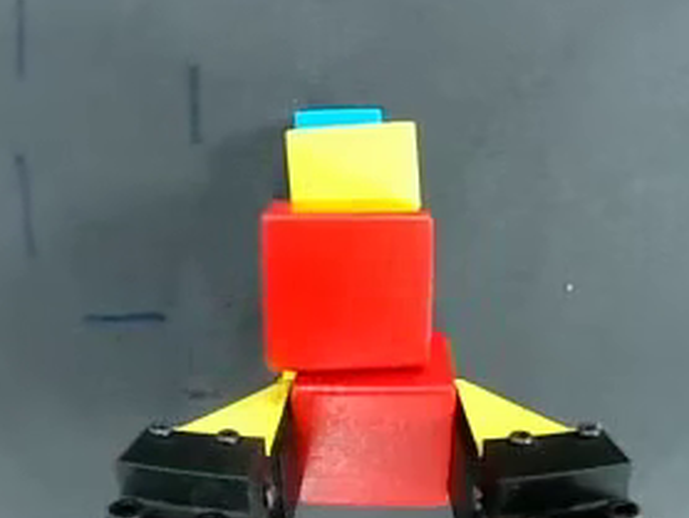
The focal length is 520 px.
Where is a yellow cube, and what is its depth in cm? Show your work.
Pixel: (343, 167)
Edges: (289, 168), (417, 165)
Size in pixels = √((417 − 289)² + (168 − 165)²) = 128 px
True size ≈ 3.0 cm
Distance from the camera = focal length × true size / size in pixels = 520 × 3.0 / 128 = 12.2 cm
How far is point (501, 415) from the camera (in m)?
0.09
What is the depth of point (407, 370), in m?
0.10
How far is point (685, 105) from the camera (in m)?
0.23
